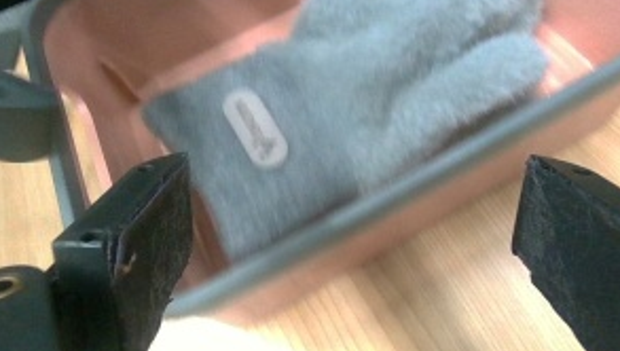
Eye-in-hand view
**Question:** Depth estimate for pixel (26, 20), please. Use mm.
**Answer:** About 215 millimeters.

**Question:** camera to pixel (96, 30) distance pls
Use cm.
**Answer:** About 25.2 centimeters.

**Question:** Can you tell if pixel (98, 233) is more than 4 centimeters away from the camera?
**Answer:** Yes.

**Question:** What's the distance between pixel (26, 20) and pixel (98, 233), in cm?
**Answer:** About 20.0 centimeters.

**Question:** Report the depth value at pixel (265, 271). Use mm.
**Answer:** About 144 millimeters.

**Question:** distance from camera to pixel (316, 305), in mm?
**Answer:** About 222 millimeters.

